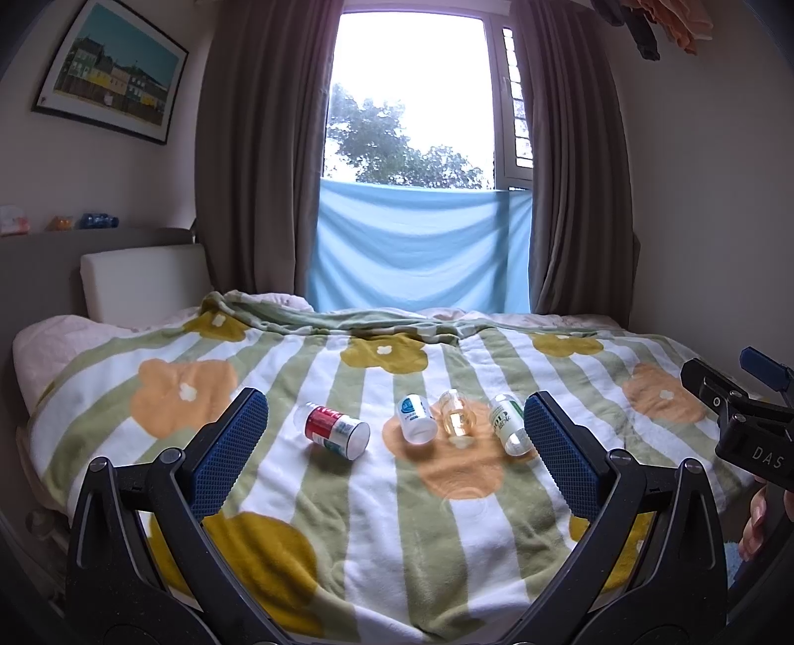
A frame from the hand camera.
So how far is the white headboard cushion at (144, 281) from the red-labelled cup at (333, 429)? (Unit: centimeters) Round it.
About 87 cm.

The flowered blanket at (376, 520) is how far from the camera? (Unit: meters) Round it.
About 0.32 m.

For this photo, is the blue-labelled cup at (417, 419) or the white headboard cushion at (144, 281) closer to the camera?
The blue-labelled cup.

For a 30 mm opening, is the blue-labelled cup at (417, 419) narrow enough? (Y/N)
N.

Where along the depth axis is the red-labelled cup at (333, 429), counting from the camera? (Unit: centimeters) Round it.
About 44 cm.

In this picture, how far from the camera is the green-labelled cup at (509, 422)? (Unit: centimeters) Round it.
About 45 cm.

